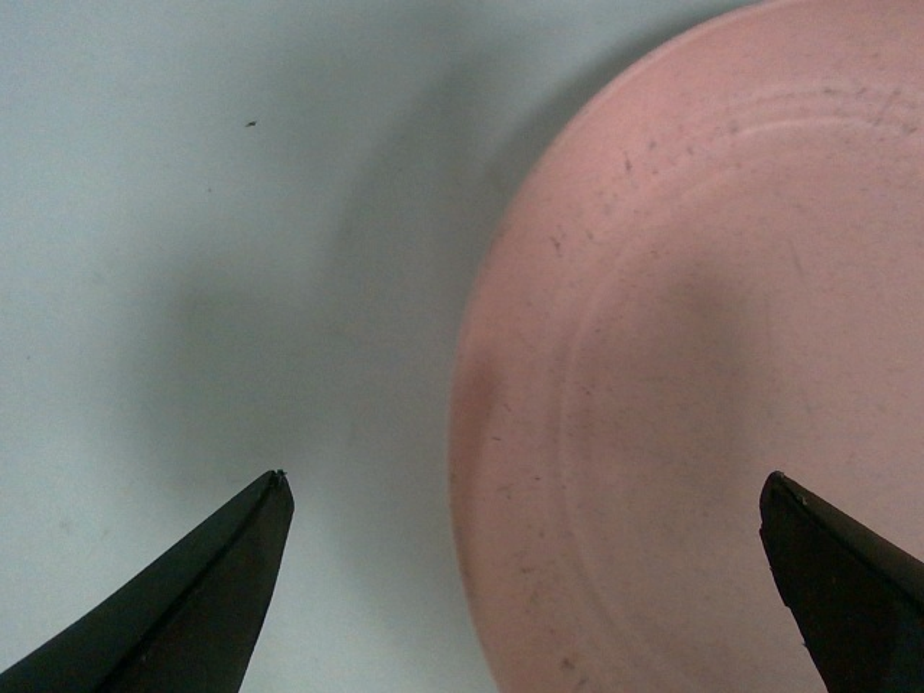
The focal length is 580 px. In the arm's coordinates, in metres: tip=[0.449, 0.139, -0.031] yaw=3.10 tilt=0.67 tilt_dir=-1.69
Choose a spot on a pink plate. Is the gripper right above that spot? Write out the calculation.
Pink plate: pixel (724, 363)
Where the gripper would land: (490, 468)
Error right in the picture ~ 0.065 m
Error up in the picture ~ 0.028 m
Picture right, in the arm's axes = (cos(yaw), sin(yaw)) = (cos(3.10), sin(3.10)) = (-0.999, 0.042)
Picture up, in the arm's axes = (-sin(yaw), cos(yaw)) = (-0.042, -0.999)
Move = error right * picture right + error up * picture up = 0.065 * (-0.999, 0.042) + 0.028 * (-0.042, -0.999) = (-0.066, -0.025) m
Goal = tip + move = (0.449, 0.139) + (-0.066, -0.025) = (0.383, 0.114) m
Distance to move = sqrt((-0.066)**2 + (-0.025)**2) = 0.071 m
Lined up (within 0.02 m)? 0.071 >= 0.02, so no
